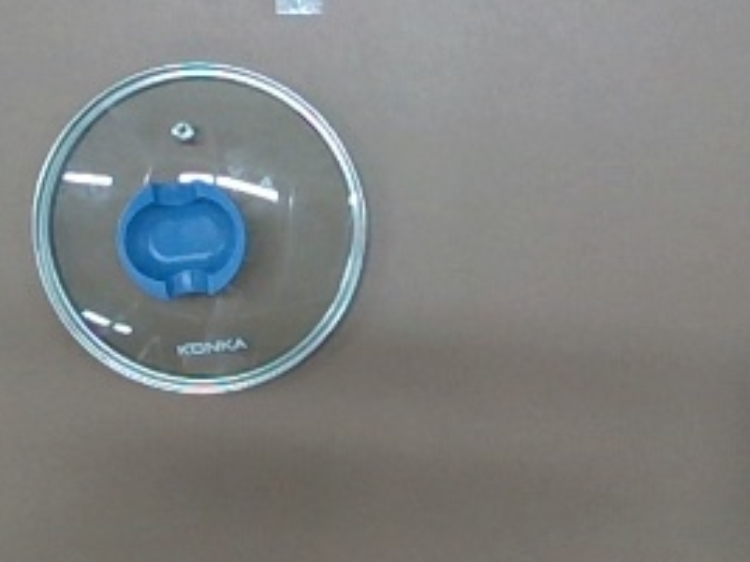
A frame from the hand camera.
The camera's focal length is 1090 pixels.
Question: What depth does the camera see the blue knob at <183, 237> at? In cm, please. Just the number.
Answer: 51.9

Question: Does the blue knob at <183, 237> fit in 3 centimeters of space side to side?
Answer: nope

